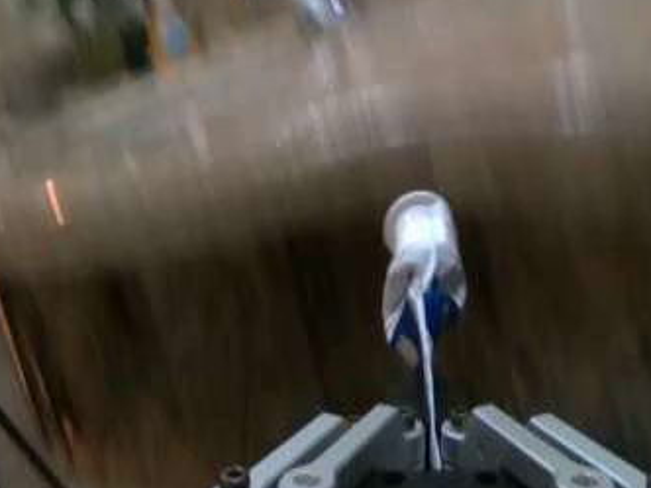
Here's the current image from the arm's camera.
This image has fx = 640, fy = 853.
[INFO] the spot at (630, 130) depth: 22.1 centimetres
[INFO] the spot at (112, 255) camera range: 42.7 centimetres
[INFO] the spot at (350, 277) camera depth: 34.8 centimetres
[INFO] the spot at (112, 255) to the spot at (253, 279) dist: 10.6 centimetres
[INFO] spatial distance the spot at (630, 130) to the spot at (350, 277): 16.7 centimetres
